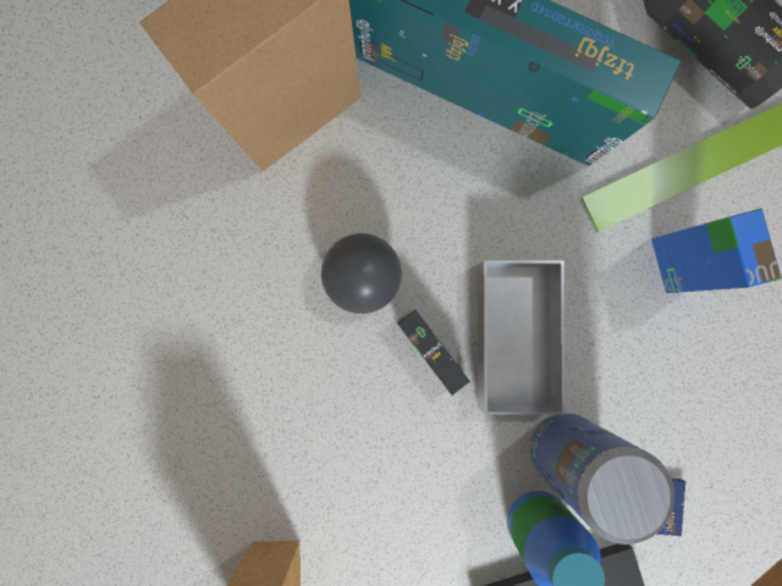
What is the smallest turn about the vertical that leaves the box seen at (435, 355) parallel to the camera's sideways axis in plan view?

Roughly 53 degrees

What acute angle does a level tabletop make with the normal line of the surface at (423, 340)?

Roughly 90 degrees

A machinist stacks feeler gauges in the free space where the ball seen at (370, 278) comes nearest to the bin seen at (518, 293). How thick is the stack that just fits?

Roughly 0.06 meters

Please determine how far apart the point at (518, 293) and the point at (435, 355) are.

Roughly 0.08 meters

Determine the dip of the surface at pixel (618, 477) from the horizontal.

Roughly 0 degrees

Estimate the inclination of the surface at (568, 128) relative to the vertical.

Roughly 0 degrees

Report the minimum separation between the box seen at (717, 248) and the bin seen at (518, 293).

Roughly 0.08 meters

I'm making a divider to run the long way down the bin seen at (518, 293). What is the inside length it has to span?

Roughly 0.10 meters

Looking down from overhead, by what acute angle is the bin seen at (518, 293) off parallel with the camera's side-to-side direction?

Roughly 90 degrees

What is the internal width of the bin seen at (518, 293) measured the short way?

Roughly 0.05 meters

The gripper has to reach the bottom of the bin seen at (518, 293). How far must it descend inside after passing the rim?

Roughly 0.03 meters

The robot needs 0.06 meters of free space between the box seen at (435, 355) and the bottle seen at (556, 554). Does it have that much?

Yes

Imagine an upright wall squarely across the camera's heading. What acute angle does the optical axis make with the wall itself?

Roughly 2 degrees

